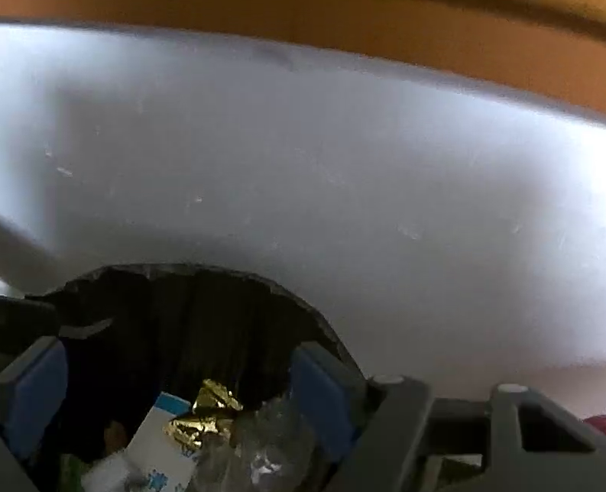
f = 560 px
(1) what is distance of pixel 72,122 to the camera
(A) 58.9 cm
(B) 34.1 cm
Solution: (B) 34.1 cm
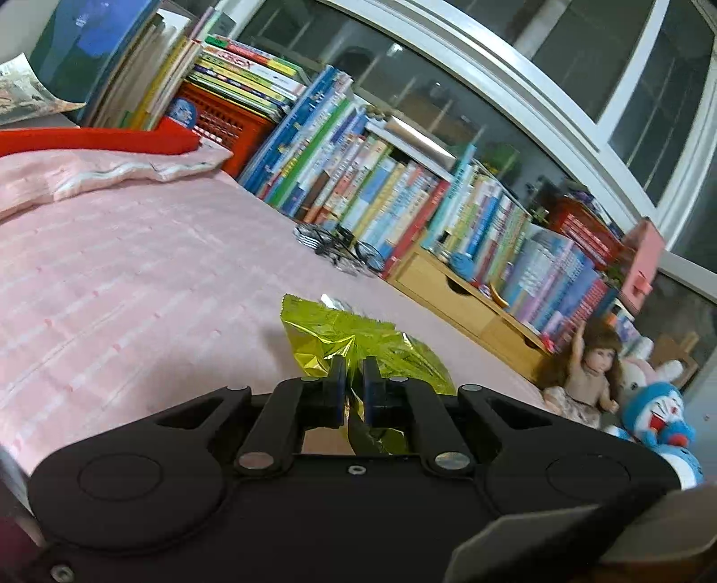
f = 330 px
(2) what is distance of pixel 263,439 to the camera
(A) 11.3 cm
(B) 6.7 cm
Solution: (B) 6.7 cm
